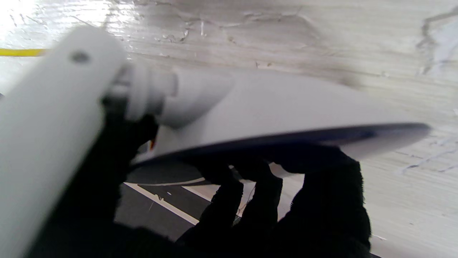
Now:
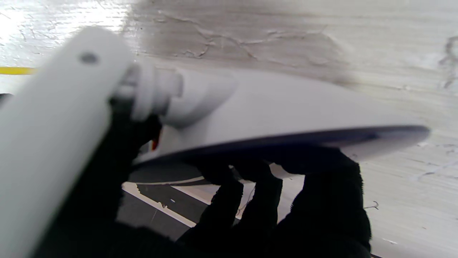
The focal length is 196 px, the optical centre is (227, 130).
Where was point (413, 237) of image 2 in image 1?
[401, 233]
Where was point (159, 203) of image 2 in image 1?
[156, 195]
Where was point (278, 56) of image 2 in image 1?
[257, 40]
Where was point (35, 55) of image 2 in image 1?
[27, 41]
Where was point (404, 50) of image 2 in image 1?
[380, 33]
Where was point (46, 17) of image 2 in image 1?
[34, 1]
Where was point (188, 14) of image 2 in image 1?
out of view
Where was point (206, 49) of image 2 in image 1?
[187, 33]
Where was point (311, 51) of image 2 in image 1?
[288, 34]
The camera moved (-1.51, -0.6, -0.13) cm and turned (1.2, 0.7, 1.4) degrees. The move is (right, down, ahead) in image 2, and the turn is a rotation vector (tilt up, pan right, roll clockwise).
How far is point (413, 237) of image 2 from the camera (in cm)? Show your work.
Same point in image 1: (401, 233)
Lens distortion: small
Corrected for the turn = (401, 233) rotated by (-1.2, -0.7, -1.4) degrees = (401, 233)
Disparity in x = 401 - 413 = -12 px
Pixels from centre = 401 - 227 = 174 px
Depth = (focal length × move right - pixels from centre × move ahead) / disparity = (196 × (-1.51) - 174 × (-0.13)) / (-12) = (-295.96 - (-22.62)) / (-12) = -273.34 / (-12) = 22.8 cm
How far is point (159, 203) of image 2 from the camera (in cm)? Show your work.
Same point in image 1: (156, 195)
Lens distortion: small
Corrected for the turn = (156, 195) rotated by (-1.2, -0.7, -1.4) degrees = (154, 202)
Disparity in x = 154 - 159 = -5 px, too small to triangulate
Depth ≈ 48.4 cm
